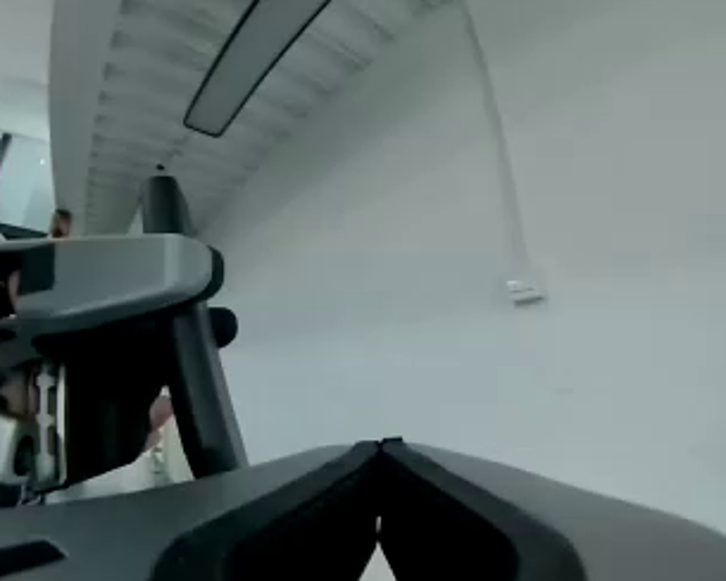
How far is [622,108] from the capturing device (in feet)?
2.279

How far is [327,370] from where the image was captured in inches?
57.74

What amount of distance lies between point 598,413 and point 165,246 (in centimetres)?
85.7

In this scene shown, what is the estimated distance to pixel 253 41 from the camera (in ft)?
3.619

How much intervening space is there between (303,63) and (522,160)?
135.1cm

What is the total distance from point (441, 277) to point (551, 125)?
1.810 ft

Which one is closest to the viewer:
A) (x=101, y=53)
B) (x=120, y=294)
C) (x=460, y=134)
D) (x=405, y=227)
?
(x=120, y=294)

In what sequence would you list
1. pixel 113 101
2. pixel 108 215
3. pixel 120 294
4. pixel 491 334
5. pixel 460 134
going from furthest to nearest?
pixel 108 215
pixel 113 101
pixel 460 134
pixel 491 334
pixel 120 294

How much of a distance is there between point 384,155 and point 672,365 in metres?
1.212

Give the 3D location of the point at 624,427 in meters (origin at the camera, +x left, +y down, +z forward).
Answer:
(-0.543, 0.301, 0.632)

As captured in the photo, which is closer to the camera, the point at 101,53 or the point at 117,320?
the point at 117,320

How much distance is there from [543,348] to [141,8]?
208.7 centimetres

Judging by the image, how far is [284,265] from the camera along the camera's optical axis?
75.38 inches

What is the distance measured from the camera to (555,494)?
72 mm

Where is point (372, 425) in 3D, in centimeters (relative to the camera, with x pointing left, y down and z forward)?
(-3.1, 46.9, 122.0)

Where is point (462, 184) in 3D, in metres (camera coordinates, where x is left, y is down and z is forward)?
(-0.316, -0.332, 1.069)

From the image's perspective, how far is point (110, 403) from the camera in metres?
0.169

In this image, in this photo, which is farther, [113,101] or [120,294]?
[113,101]

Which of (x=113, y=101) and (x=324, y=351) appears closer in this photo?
(x=324, y=351)

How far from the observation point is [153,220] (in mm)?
157

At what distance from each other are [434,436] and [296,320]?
93.2 centimetres

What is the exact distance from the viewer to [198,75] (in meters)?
1.671

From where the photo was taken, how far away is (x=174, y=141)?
2233mm
